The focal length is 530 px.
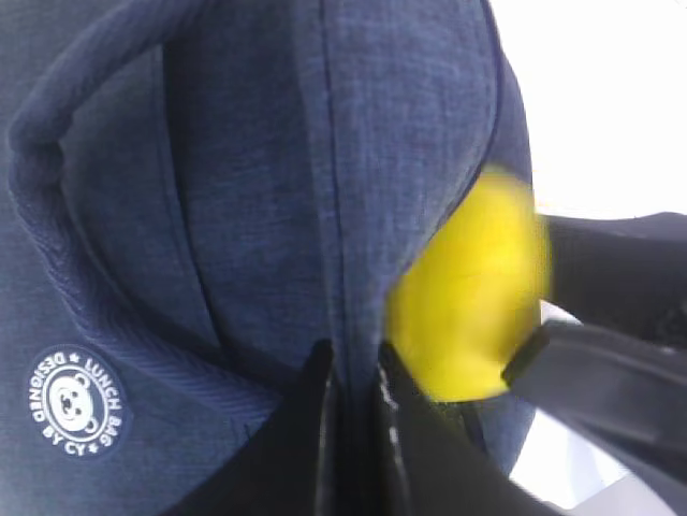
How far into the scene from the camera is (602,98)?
48.2 centimetres

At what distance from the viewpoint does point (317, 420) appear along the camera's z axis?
84mm

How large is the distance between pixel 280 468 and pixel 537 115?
1.382ft

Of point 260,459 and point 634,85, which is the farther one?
point 634,85

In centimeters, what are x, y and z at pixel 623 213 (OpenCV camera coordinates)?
(26.6, -2.6, 50.8)

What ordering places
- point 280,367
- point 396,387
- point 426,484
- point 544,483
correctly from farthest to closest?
point 544,483, point 280,367, point 396,387, point 426,484

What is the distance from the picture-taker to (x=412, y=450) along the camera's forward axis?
0.075m

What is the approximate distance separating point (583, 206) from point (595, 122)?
78 millimetres

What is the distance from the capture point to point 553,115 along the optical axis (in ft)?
1.461

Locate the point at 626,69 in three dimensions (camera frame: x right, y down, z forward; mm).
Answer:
(266, -161, 502)

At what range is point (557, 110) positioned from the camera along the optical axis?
1.469 feet

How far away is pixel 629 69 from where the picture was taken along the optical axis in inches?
19.90

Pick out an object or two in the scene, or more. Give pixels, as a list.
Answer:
- lemon (467, 291)

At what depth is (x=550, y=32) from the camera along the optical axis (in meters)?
0.438

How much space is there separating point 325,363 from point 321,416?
18 mm

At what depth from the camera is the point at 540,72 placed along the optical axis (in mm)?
433

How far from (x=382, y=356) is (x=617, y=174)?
0.475 meters
